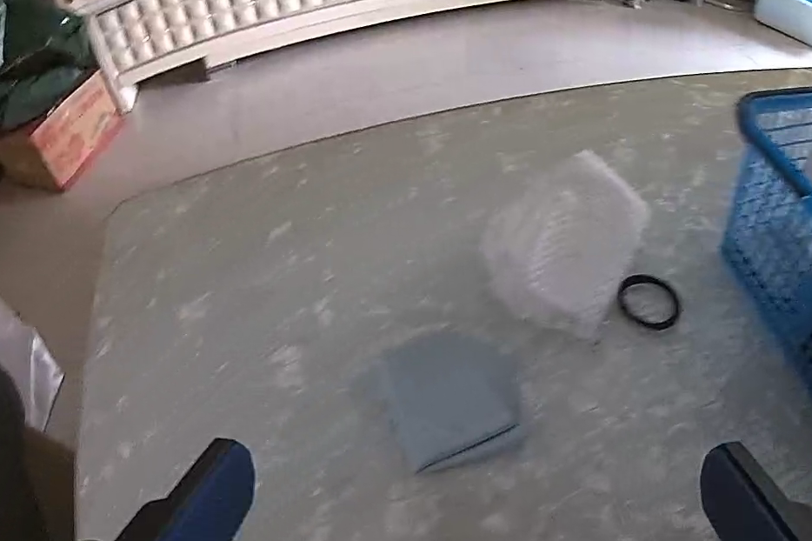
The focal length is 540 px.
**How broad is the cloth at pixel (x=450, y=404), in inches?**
Close to 3.3 in.

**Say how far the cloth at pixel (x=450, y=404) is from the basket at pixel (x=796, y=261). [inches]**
8.9 in or so.

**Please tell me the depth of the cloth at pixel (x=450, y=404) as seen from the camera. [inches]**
The camera is 12.2 in from the cloth at pixel (x=450, y=404).

